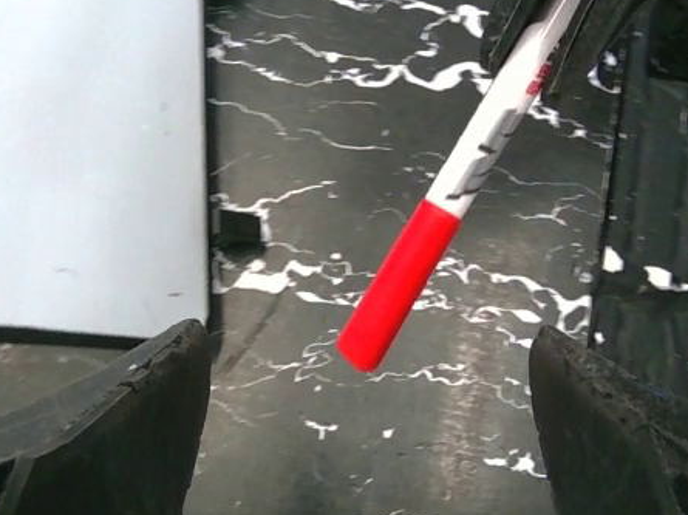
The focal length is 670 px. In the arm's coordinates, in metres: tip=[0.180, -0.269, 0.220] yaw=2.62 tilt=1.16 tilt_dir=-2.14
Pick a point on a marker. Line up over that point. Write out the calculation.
Marker: pixel (419, 248)
Where the gripper would land: (364, 338)
Offset right in the picture ≈ 0.012 m
Offset up in the picture ≈ 0.020 m
Picture right, in the arm's axes = (cos(yaw), sin(yaw)) = (cos(2.62), sin(2.62)) = (-0.867, 0.498)
Picture up, in the arm's axes = (-sin(yaw), cos(yaw)) = (-0.498, -0.867)
Move = offset right × picture right + offset up × picture up = 0.012 × (-0.867, 0.498) + 0.020 × (-0.498, -0.867) = (-0.020, -0.011) m
Target = tip + move = (0.180, -0.269) + (-0.020, -0.011) = (0.160, -0.280) m
Distance to move = √((-0.020)² + (-0.011)²) = 0.023 m
Lined up before the move (within 0.02 m)? 0.023 ≥ 0.02, so no
